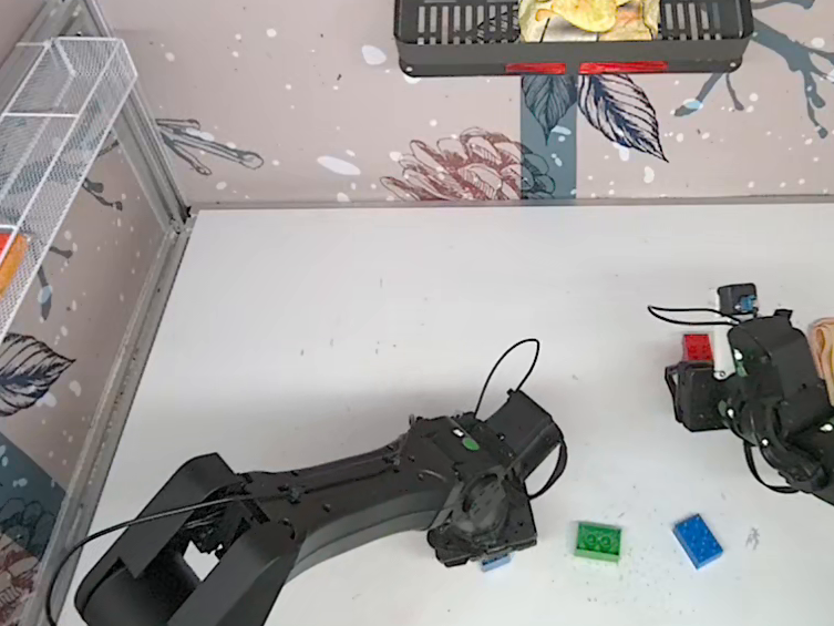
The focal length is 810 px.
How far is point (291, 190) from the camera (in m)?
1.255
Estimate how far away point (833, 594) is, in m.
0.860
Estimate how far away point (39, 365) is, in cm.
94.8
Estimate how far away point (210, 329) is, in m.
1.101
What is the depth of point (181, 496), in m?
0.478
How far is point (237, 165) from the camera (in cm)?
123.0
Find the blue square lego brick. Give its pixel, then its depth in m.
(698, 542), 0.877 m
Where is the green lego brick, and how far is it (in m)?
(598, 542), 0.894 m
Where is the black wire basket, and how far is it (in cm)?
(455, 14), 96.3 cm
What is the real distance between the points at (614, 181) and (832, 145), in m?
0.334
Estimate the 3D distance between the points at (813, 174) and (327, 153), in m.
0.750
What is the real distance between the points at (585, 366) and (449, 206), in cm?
36.3
